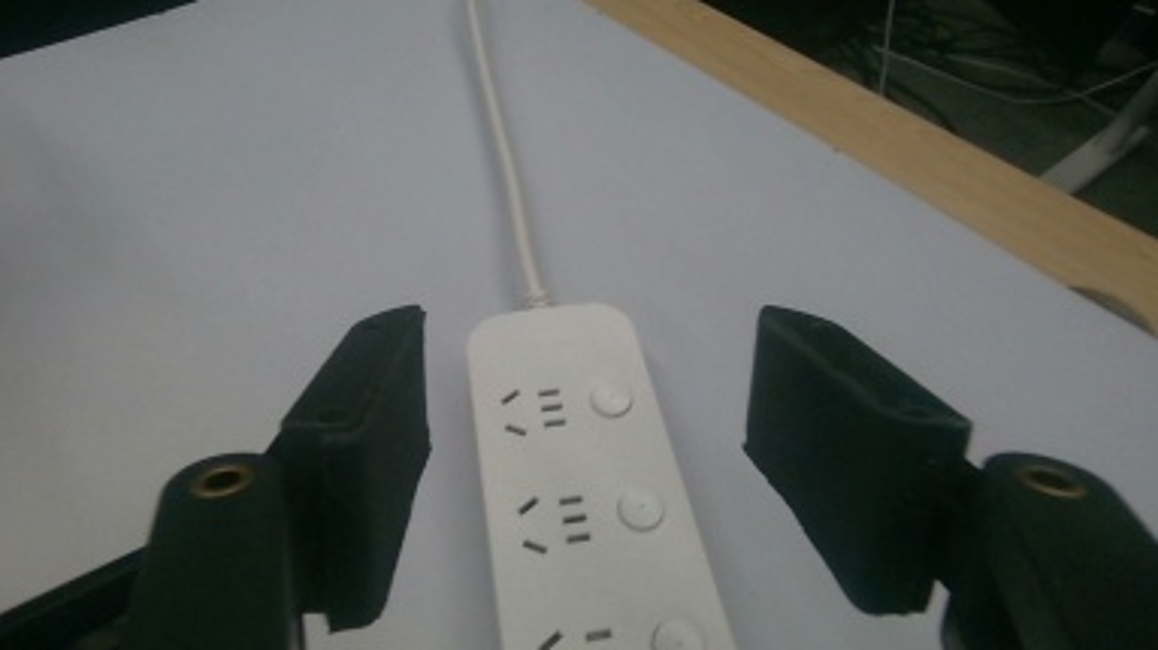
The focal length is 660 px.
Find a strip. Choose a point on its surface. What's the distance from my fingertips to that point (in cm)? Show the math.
Where the fingertips would meet: at (568, 349), depth ≈ 11.2 cm
Strip: at (588, 524), depth ≈ 21.2 cm
Forward = object depth - fingertip depth = 21.2 - 11.2 = 10.0 cm
Right of the fingertips ≈ 1.4 cm
Down from the fingertips ≈ 6.2 cm
Straight-line distance = sqrt(forward^2 + right^2 + down^2) = sqrt(10.0^2 + 1.4^2 + 6.2^2) = 11.8 cm
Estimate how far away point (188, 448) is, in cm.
26.2
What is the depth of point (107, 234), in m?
0.334
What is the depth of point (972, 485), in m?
0.068
